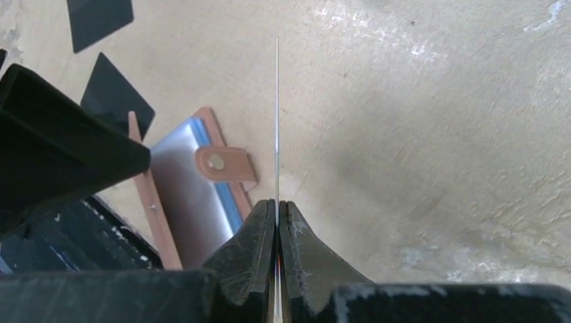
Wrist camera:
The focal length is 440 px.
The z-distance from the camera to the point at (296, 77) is 24.1 centimeters.
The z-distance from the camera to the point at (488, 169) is 18.9 centimeters.
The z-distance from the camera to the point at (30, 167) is 17.9 centimeters.
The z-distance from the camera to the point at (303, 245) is 10.1 centimeters.
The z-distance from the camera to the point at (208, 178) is 24.1 centimeters.
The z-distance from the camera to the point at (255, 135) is 26.1 centimeters.
